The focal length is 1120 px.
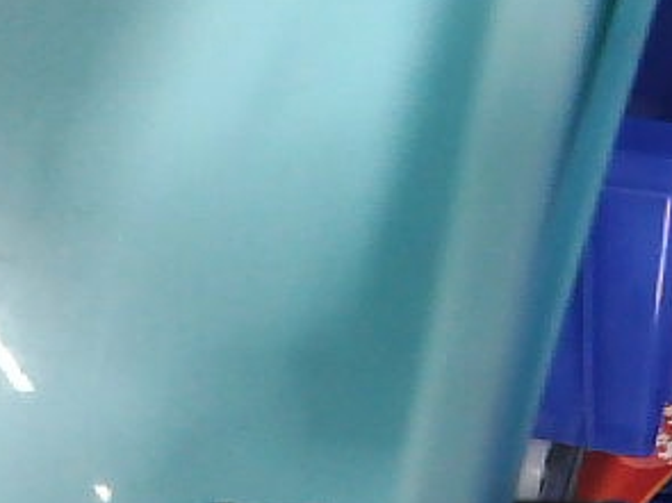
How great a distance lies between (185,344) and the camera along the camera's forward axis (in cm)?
19.2

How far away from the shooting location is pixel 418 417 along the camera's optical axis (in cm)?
17.7

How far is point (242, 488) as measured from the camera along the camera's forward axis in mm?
186

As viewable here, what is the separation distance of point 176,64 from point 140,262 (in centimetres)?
3.5

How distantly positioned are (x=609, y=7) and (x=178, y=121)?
0.09 metres

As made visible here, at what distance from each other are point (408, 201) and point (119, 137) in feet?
0.18

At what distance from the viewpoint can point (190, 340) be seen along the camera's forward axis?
0.630 feet

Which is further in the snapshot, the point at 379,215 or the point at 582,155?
the point at 379,215

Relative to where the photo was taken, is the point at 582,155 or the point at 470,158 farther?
the point at 470,158

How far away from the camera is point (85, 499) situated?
0.19 metres

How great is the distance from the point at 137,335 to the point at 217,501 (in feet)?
0.10

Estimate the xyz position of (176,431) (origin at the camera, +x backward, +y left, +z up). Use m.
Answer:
(-0.190, 0.027, -0.030)

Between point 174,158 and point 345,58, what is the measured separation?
0.03 meters

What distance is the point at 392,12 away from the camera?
0.20 meters

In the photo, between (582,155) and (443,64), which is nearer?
(582,155)

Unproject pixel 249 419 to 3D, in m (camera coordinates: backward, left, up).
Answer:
(-0.187, 0.014, -0.028)

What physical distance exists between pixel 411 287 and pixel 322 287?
1.6 cm

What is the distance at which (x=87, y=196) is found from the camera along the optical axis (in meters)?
0.20

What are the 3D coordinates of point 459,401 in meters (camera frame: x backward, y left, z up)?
(-0.115, -0.013, -0.016)

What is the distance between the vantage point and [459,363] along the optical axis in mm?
136

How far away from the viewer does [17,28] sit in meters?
0.21
